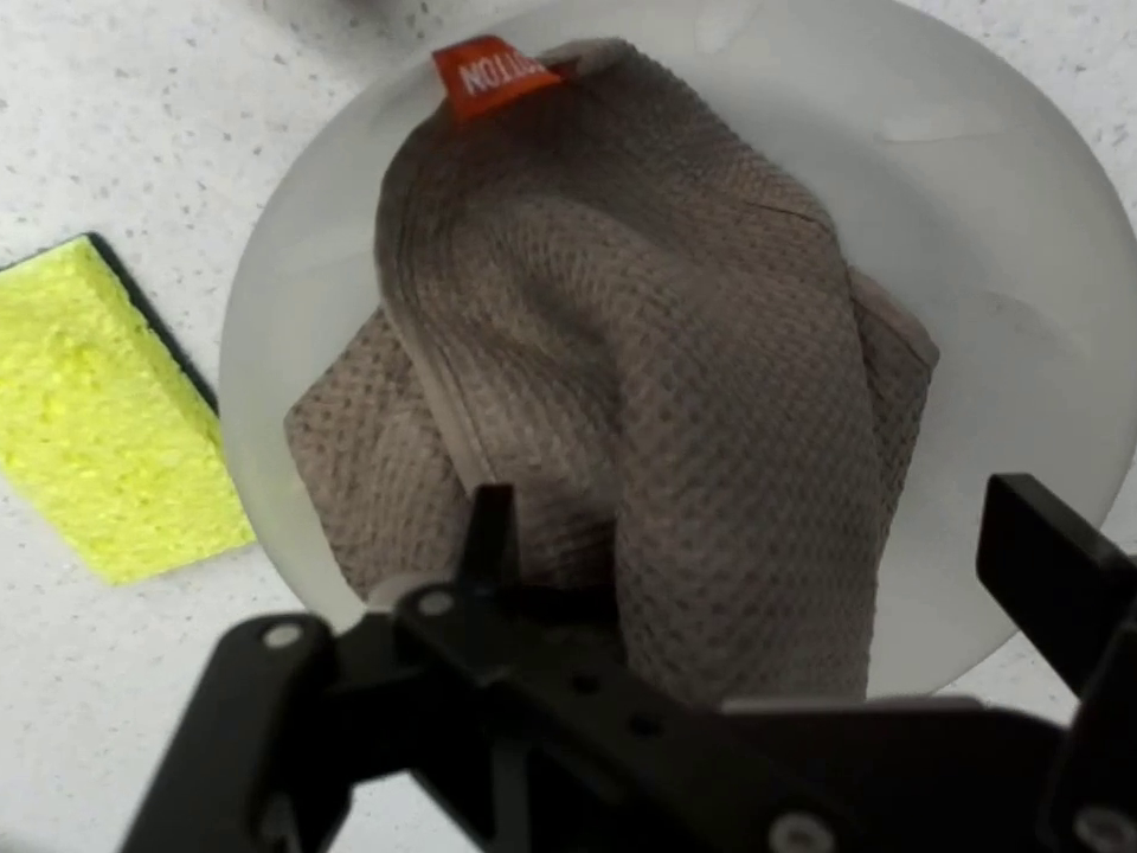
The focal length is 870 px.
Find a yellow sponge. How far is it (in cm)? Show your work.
Pixel: (76, 409)
Opposite edges: (7, 478), (184, 353)
Size in the image = √((184 - 7)² + (478 - 353)²) = 217 px
True size ≈ 7.2 cm
Depth = focal length × true size / size in the image = 870 × 7.2 / 217 = 28.9 cm
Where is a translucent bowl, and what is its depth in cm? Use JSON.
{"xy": [1053, 273], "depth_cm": 17.6}
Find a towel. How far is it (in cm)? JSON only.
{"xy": [698, 320], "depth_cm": 16.6}
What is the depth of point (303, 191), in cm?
16.7
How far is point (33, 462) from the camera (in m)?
0.283
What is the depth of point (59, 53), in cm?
23.6
